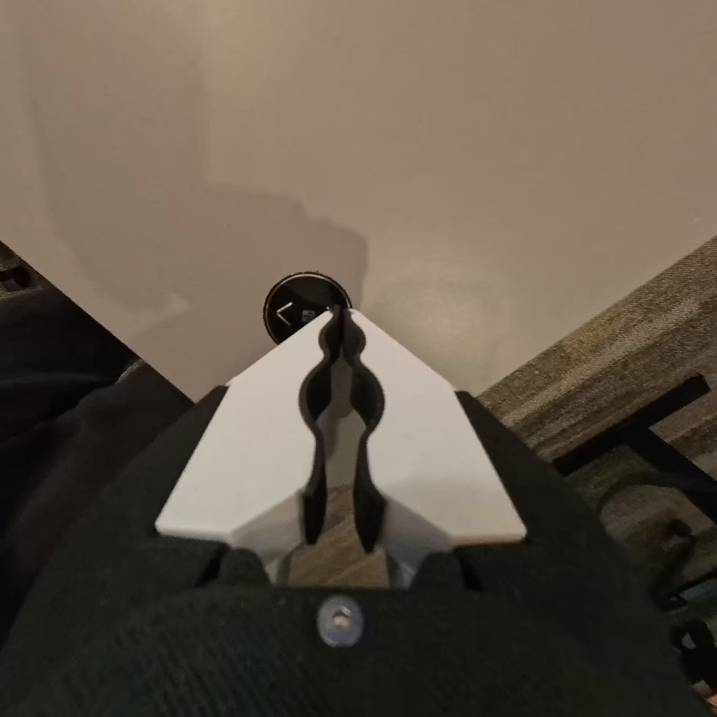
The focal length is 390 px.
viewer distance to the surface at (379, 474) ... 0.075 m
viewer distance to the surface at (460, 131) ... 0.136 m
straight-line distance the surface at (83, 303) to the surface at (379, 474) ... 0.134 m
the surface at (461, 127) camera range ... 0.135 m
